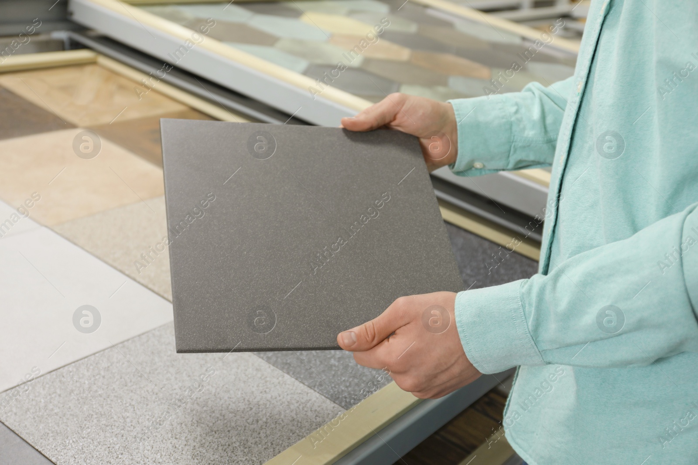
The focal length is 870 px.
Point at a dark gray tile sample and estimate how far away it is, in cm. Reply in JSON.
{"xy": [295, 232], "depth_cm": 97.7}
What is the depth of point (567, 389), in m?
0.92
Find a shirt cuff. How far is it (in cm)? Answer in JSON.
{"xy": [495, 328], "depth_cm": 84.3}
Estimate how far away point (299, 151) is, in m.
1.07
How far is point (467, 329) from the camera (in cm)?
85.5
